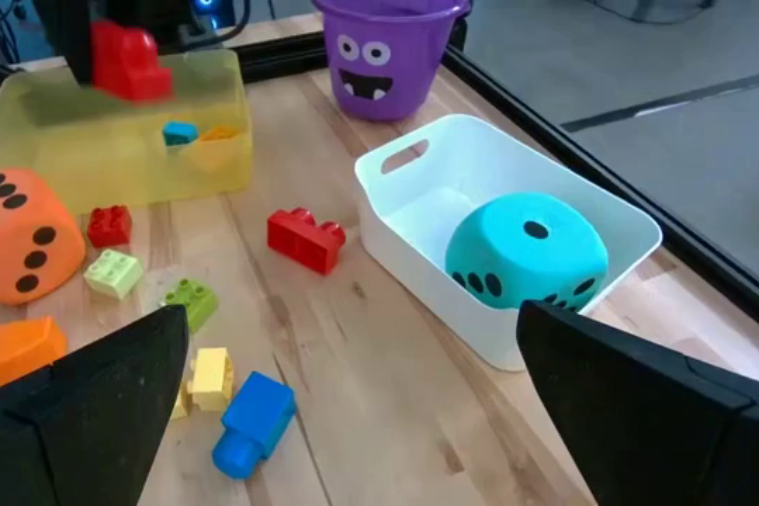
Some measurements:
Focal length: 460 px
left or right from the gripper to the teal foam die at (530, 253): Right.
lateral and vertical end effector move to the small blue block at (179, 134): Left 161 mm, up 1 mm.
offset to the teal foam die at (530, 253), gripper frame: Right 123 mm, down 50 mm, forward 178 mm.
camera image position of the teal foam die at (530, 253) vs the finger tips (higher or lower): Higher.
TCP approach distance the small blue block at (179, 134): 394 mm.
